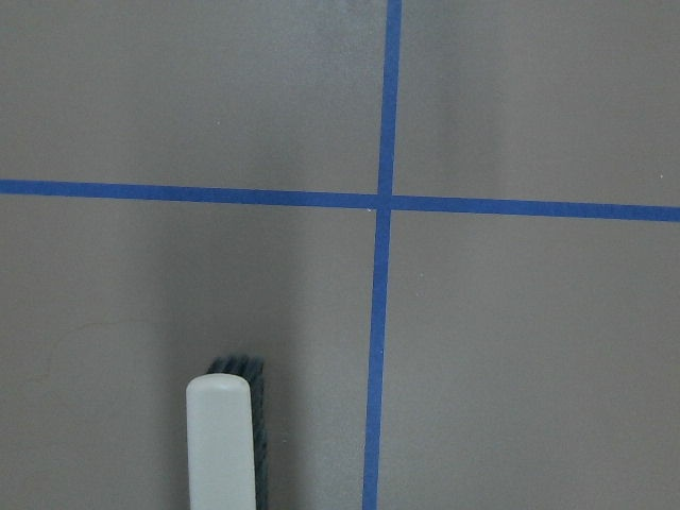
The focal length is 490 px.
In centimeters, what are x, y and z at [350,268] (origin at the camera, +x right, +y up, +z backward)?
(0.6, -1.0, -33.8)

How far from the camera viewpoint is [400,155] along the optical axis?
1.105ft

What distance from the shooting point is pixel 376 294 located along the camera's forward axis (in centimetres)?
33.8

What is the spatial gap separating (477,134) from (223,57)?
7.17 inches

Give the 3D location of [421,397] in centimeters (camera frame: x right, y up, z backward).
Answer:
(5.5, -10.0, -33.9)

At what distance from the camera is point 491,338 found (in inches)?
13.28

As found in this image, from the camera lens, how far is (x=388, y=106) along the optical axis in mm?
336

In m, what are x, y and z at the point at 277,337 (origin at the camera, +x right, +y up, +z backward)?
(-0.044, -0.058, -0.339)

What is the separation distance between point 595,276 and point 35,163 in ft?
1.295

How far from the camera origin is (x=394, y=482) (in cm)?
33.9

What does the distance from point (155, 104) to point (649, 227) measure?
34.9 cm

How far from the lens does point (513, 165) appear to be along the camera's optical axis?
13.20 inches

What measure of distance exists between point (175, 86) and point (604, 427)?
14.83 inches

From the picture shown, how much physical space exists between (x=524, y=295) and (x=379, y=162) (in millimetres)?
135

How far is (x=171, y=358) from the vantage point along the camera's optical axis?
0.341m

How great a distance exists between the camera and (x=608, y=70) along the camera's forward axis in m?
0.333

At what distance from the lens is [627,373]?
13.22 inches

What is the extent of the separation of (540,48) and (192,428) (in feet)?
1.089
